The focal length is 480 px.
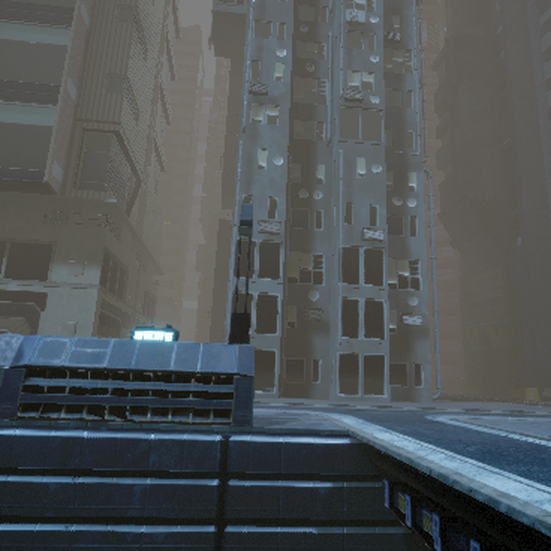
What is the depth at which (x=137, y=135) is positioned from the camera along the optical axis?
128 ft

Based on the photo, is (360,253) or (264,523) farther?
(360,253)

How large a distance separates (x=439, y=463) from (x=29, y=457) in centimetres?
871

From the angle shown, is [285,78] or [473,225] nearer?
[285,78]

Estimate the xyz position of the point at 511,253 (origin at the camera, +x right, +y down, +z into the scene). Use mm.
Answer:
(20896, -2046, 41927)

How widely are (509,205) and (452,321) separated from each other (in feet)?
68.7

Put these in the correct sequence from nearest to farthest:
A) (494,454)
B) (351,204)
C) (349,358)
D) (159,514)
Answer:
(494,454), (159,514), (349,358), (351,204)

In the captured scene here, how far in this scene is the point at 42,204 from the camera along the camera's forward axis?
3177 centimetres

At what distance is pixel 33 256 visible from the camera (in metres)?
31.2

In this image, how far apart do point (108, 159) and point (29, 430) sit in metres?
25.9

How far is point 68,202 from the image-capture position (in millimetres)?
32273

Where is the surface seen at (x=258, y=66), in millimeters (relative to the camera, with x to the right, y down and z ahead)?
(-1059, -13207, 29347)

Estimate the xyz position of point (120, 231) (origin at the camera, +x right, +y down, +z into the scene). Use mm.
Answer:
(-11646, -3453, 36214)

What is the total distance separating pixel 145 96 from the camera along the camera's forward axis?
4107 cm

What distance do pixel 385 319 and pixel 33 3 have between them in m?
31.0

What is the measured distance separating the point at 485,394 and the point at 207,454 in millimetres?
38458

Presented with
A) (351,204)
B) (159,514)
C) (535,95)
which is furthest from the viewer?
(535,95)

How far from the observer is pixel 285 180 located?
27899 millimetres

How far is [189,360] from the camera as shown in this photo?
40.7ft

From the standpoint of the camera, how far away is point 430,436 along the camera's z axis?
37.5ft

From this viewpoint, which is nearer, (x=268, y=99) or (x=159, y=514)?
(x=159, y=514)

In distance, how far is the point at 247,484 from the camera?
11.3m

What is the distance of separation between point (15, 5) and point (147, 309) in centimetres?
2928
